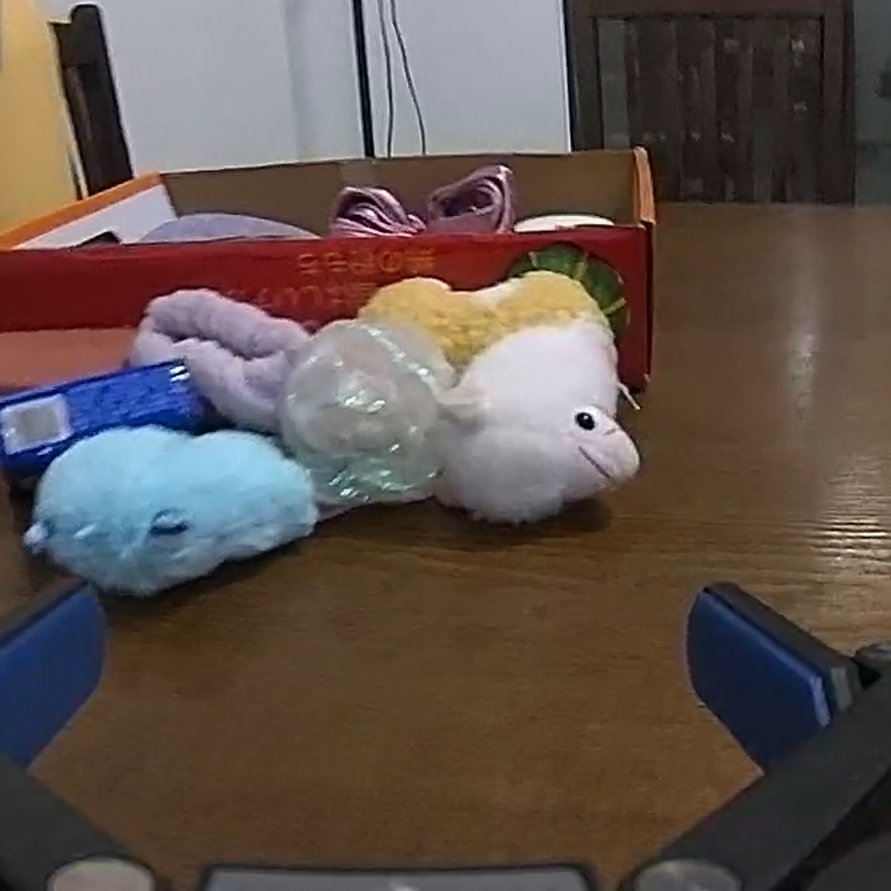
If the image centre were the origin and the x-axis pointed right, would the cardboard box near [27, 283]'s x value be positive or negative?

negative

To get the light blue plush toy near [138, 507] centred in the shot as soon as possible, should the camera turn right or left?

left

